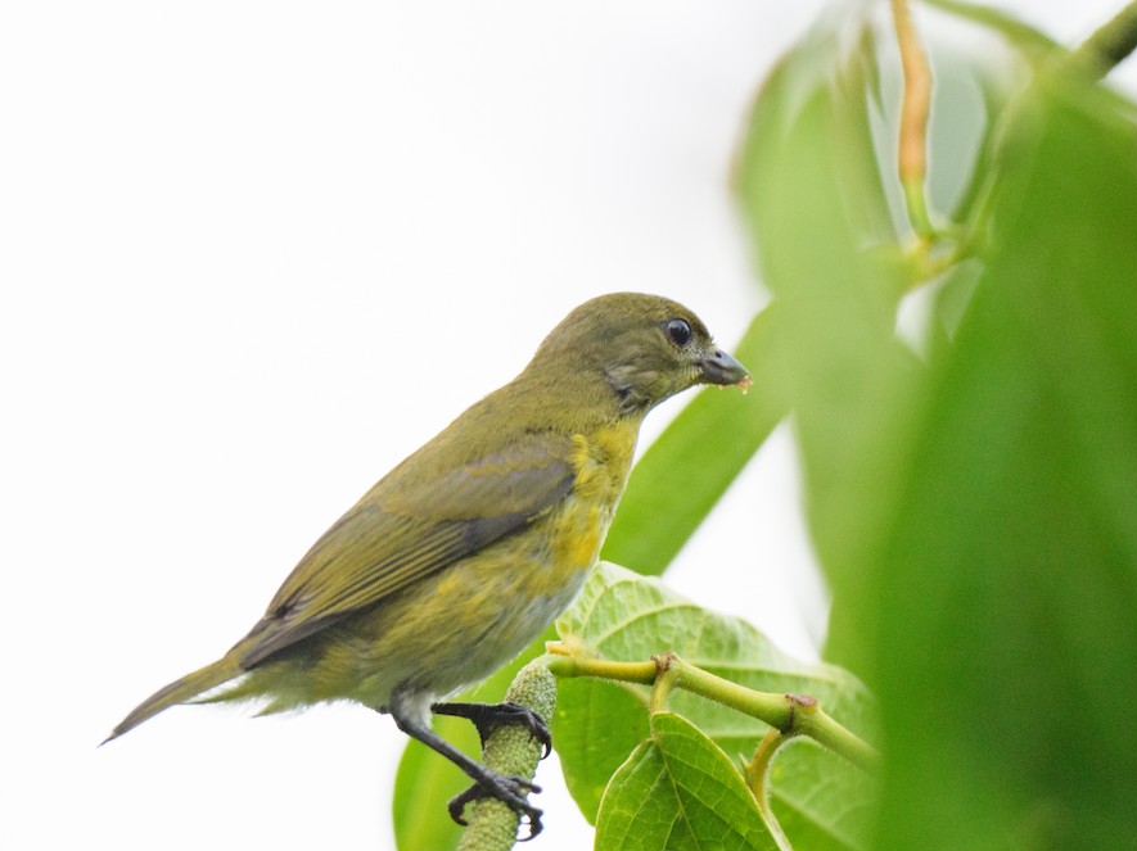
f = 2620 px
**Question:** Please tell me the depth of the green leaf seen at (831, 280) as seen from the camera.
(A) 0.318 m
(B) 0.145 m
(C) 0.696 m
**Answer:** A

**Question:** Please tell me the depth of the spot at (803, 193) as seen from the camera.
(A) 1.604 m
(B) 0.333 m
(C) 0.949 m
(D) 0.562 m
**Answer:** B

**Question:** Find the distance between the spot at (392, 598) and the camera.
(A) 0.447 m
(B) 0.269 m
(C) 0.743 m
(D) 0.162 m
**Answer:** A

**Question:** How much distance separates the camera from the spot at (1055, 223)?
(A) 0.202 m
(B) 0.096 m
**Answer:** A

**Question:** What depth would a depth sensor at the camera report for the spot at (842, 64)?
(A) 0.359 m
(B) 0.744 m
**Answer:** A

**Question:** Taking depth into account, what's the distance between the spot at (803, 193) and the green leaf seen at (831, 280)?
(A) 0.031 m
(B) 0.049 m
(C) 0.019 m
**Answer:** C

